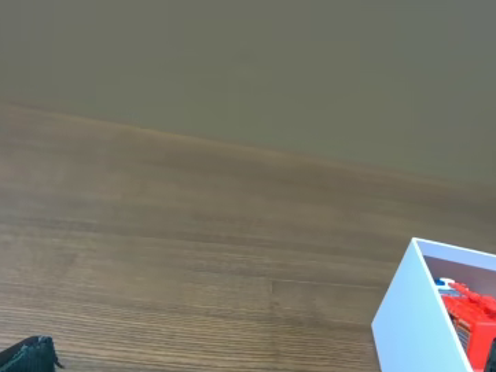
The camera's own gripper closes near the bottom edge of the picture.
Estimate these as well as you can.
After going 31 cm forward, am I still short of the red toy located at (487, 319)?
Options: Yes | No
No

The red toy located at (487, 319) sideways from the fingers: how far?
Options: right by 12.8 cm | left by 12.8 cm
right by 12.8 cm

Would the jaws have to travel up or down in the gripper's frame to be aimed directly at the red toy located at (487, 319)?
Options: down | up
down

